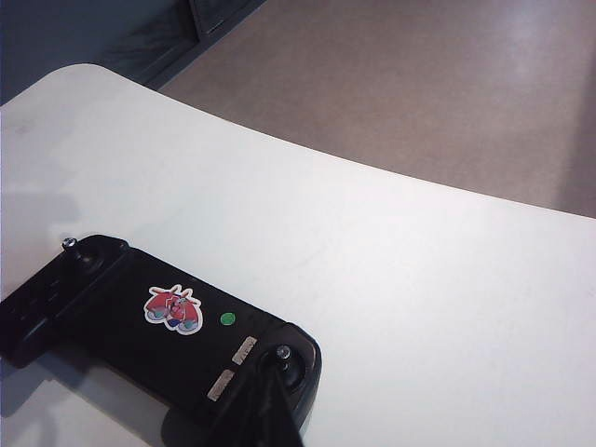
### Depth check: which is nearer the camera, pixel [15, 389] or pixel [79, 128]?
Pixel [15, 389].

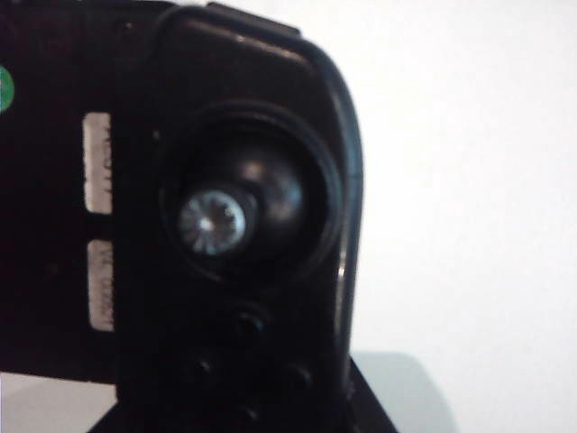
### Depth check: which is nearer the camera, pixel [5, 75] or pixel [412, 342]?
Pixel [5, 75].

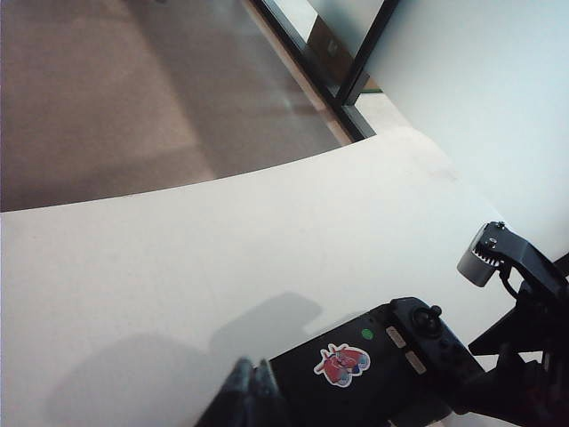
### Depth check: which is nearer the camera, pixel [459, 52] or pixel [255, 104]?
Pixel [459, 52].

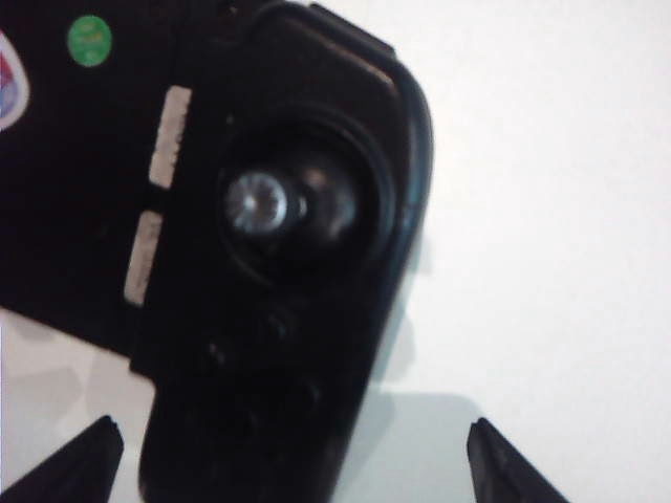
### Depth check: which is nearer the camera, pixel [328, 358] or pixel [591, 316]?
Pixel [328, 358].

